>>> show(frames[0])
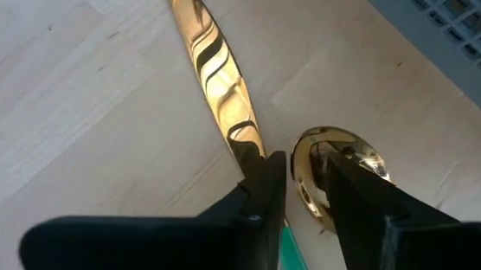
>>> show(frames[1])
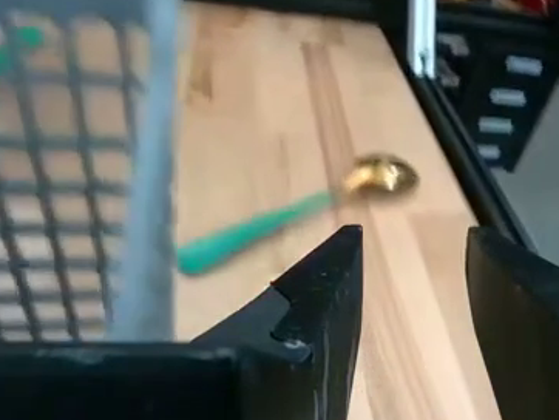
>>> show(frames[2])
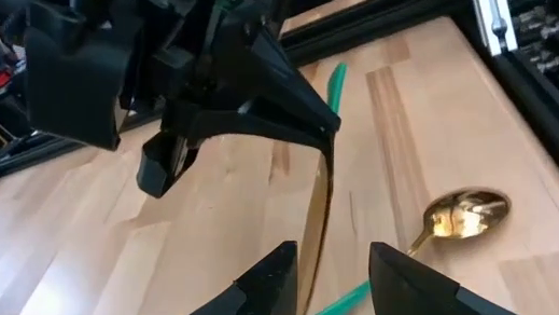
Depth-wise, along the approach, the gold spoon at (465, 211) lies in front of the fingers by 3.1 inches.
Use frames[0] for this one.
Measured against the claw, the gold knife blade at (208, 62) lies left.
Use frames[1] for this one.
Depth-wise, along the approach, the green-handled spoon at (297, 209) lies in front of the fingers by 6.3 inches.
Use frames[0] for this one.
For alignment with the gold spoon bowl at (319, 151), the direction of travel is right.
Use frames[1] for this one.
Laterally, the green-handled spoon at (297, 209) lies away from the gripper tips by 1.7 inches left.
